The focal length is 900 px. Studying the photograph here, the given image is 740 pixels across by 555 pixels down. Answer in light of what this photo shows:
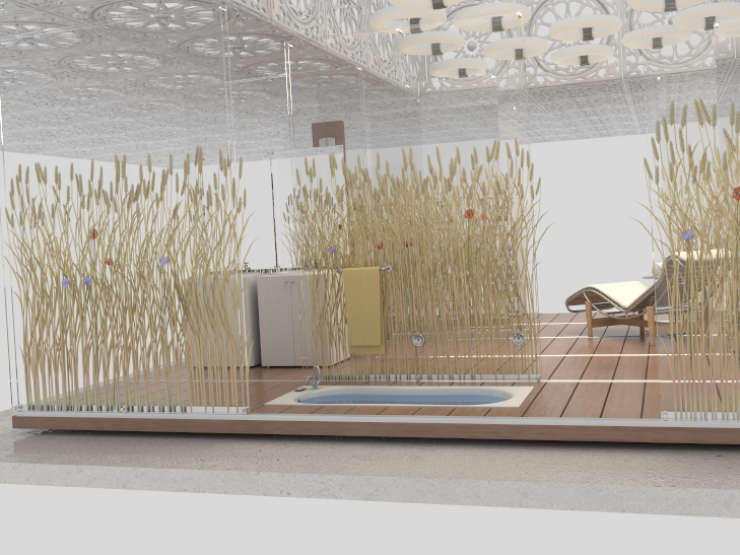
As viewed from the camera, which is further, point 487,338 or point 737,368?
point 487,338

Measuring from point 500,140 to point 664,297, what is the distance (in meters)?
1.93

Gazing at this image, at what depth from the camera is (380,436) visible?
567 centimetres

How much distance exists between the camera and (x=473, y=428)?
17.3 feet

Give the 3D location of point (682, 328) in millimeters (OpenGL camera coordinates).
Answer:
(1675, -271, -4877)

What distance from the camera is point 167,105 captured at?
5754 millimetres

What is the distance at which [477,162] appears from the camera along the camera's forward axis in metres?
6.42

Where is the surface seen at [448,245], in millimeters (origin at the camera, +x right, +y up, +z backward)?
(564, 236, -6522)

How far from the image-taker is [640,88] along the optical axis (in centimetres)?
1166

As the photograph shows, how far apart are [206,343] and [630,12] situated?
750 cm

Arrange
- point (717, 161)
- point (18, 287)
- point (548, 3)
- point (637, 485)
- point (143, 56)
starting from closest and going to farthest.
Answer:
point (637, 485) < point (717, 161) < point (143, 56) < point (18, 287) < point (548, 3)

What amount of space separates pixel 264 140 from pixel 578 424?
436cm

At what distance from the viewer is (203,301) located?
5.76 m

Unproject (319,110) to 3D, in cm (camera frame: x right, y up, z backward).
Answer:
(-38, 127, -676)

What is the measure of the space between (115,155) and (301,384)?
220cm

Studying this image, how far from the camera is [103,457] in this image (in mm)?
5503

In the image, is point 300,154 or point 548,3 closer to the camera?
point 300,154

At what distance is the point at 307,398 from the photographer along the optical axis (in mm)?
6447

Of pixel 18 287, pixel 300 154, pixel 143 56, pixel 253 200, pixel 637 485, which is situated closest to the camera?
pixel 637 485

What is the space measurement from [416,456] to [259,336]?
3.13 meters

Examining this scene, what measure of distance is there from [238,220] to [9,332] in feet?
6.24

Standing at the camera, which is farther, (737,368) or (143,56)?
(143,56)

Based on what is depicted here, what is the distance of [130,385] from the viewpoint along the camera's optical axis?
19.6 ft
